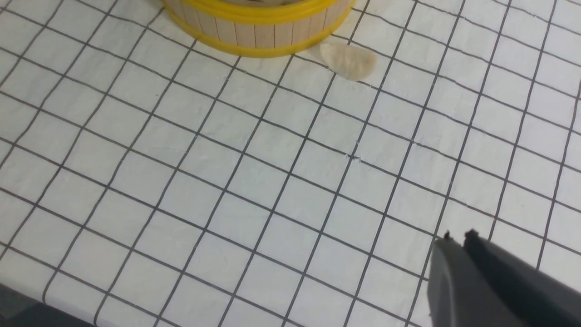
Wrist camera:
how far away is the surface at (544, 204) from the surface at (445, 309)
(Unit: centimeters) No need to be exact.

Measured in 3D, the distance from the surface at (445, 309) to the surface at (544, 204) is 37 centimetres.

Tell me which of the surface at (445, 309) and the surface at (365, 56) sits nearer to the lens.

Looking at the surface at (445, 309) and the surface at (365, 56), the camera sits closer to the surface at (445, 309).

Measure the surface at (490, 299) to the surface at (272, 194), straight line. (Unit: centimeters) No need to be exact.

Between the surface at (490, 299) and the surface at (272, 194), the distance is 30 centimetres.

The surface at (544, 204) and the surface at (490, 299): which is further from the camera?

Given the surface at (544, 204) and the surface at (490, 299), the farther one from the lens is the surface at (544, 204).

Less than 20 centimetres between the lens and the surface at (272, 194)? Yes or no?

No.

